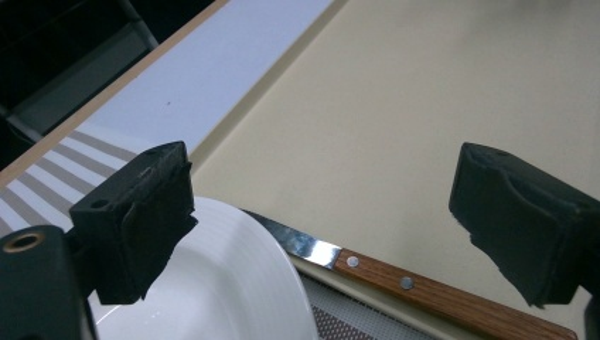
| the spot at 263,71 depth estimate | 333 mm |
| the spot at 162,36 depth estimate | 1741 mm |
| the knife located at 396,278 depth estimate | 144 mm |
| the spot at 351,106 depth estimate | 250 mm |
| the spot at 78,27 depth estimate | 1467 mm |
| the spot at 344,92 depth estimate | 264 mm |
